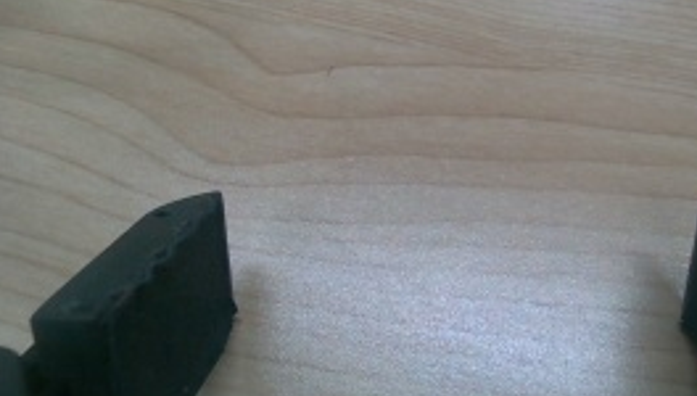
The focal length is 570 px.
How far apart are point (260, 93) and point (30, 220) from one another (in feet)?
0.172

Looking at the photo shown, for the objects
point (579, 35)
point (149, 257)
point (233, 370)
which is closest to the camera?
point (149, 257)

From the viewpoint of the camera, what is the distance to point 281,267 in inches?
4.35

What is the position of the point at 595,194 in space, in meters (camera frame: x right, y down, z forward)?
(0.050, -0.001, 0.111)

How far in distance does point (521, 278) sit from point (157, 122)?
83 mm

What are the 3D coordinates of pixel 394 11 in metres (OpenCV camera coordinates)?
(0.011, -0.045, 0.138)

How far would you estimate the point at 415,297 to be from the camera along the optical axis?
10.5 centimetres

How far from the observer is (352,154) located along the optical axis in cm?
12.1

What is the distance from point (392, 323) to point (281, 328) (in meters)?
0.020

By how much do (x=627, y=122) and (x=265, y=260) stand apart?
8.1 cm

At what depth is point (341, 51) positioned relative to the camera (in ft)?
0.438

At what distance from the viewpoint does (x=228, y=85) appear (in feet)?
0.432

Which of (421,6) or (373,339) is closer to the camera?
(373,339)

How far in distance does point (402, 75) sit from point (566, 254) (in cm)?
5.4

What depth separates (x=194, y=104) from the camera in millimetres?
130

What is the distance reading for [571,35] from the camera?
0.427 feet

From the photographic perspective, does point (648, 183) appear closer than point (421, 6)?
Yes

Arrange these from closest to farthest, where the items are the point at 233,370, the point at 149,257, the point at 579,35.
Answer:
1. the point at 149,257
2. the point at 233,370
3. the point at 579,35

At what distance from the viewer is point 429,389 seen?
0.320 feet

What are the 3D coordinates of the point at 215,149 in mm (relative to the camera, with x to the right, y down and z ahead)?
(-28, -10, 124)

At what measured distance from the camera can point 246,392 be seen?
101mm

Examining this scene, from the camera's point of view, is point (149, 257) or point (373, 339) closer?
point (149, 257)

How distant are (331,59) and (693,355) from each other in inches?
3.76
